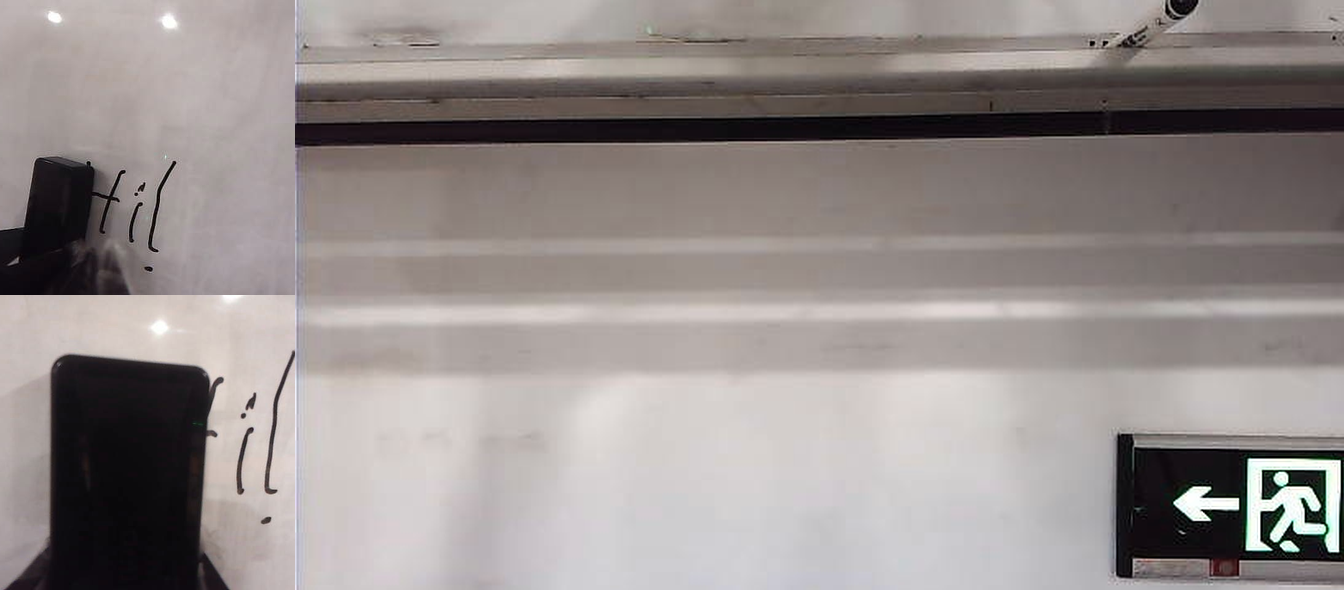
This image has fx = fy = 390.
axial distance tip to the strokes at (133, 217):
0.173 m
the strokes at (133, 217) left/right of gripper:
right
